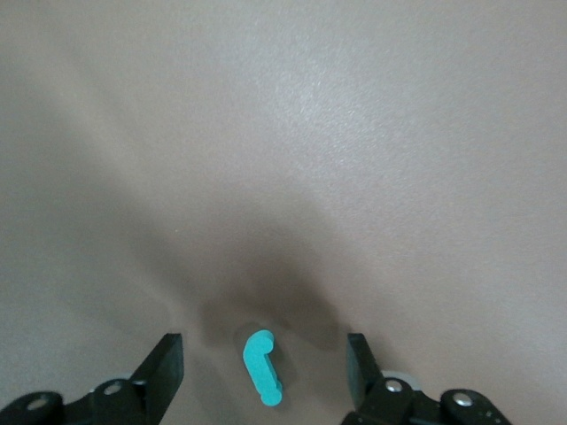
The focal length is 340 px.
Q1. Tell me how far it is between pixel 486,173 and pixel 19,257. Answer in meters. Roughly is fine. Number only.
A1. 0.22

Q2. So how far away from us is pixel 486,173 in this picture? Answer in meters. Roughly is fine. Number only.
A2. 0.16

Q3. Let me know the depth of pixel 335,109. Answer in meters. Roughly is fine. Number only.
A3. 0.15

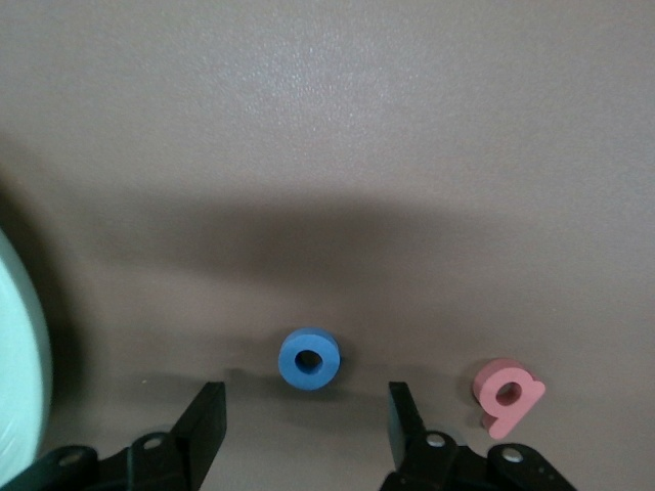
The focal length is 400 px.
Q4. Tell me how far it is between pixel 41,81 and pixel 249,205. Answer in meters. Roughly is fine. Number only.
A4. 0.08

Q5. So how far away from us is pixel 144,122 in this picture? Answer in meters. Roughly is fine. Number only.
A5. 0.14

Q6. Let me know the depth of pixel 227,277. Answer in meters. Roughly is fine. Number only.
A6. 0.16

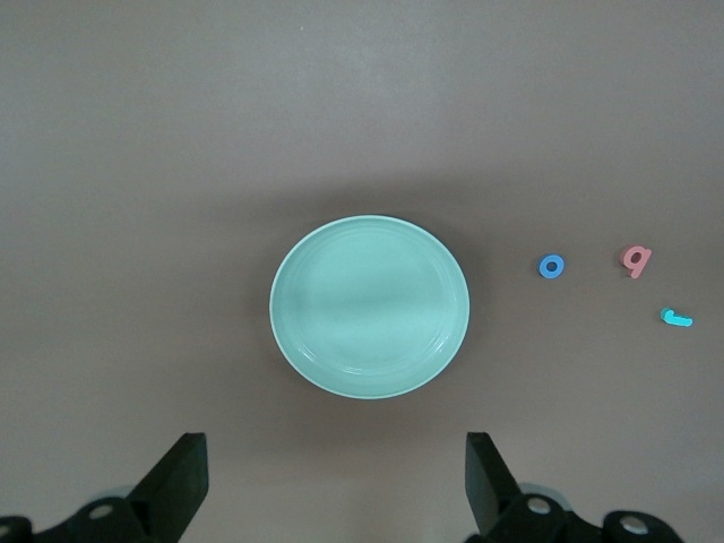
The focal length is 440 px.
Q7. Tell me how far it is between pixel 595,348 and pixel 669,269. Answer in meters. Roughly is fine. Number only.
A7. 0.11

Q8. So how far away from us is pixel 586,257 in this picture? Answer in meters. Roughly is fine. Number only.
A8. 0.45

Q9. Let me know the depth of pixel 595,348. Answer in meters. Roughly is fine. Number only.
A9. 0.48

